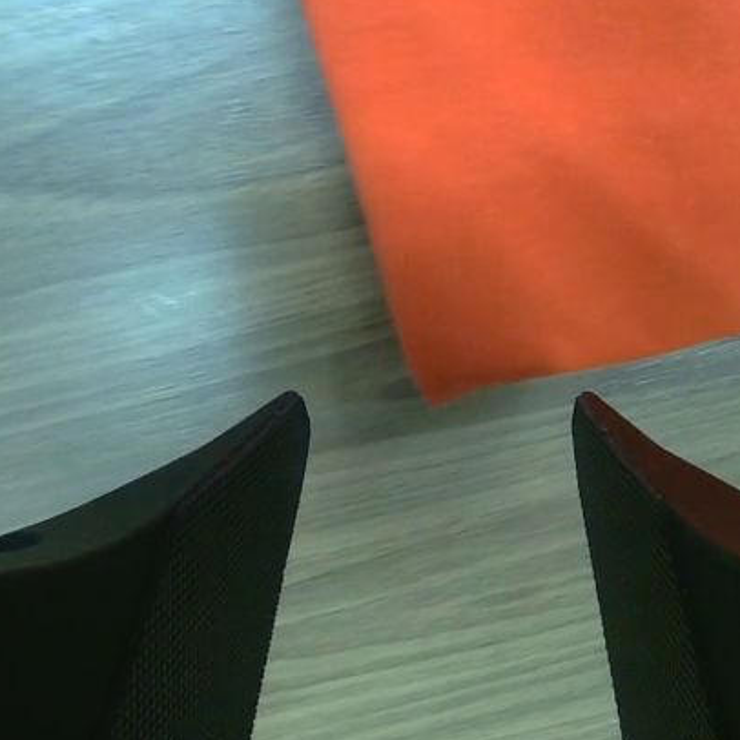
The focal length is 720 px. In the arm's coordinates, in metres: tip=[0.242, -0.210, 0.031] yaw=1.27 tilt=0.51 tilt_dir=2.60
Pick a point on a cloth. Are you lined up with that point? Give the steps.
Cloth: pixel (657, 112)
Going straight down, the gripper lands at: (429, 377)
Error right in the image: about 0.048 m
Error up in the image: about 0.059 m
Image right, in the arm's axes = (cos(yaw), sin(yaw)) = (cos(1.27), sin(1.27)) = (0.296, 0.955)
Image up, in the arm's axes = (-sin(yaw), cos(yaw)) = (-0.955, 0.296)
Move = error right * image right + error up * image up = 0.048 * (0.296, 0.955) + 0.059 * (-0.955, 0.296) = (-0.042, 0.063) m
Target = tip + move = (0.242, -0.210) + (-0.042, 0.063) = (0.200, -0.147) m
Distance to move = sqrt((-0.042)^2 + 0.063^2) = 0.076 m
Lined up (within 0.02 m)? 0.076 >= 0.02, so no
